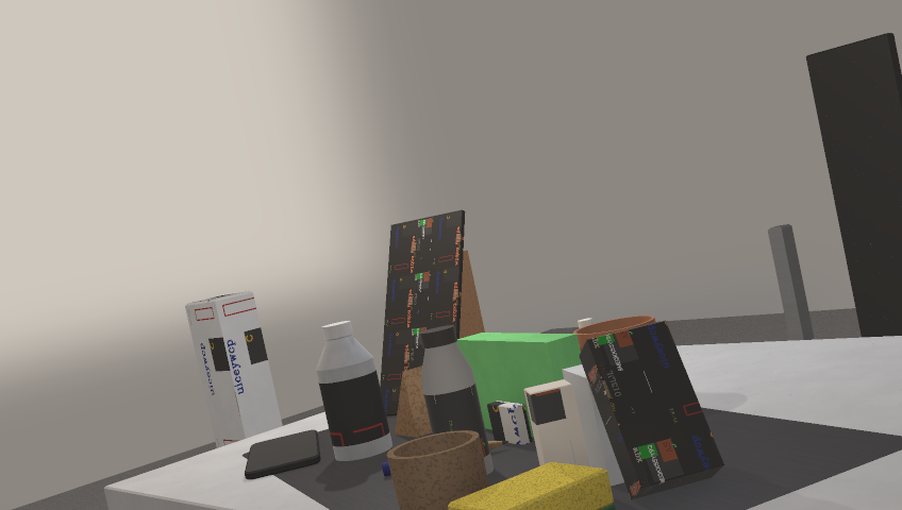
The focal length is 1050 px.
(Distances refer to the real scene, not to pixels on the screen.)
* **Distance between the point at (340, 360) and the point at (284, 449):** 15.4 cm
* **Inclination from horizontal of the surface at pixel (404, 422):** 90°
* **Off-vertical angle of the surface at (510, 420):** 1°
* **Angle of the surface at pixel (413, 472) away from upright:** 1°
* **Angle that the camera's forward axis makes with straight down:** 88°
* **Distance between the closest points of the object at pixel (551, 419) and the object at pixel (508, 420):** 17.1 cm
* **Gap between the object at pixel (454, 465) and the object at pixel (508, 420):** 16.8 cm
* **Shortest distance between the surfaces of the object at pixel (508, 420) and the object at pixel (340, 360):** 12.2 cm
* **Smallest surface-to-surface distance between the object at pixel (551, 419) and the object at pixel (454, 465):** 4.1 cm
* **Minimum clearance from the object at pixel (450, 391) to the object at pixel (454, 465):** 7.4 cm
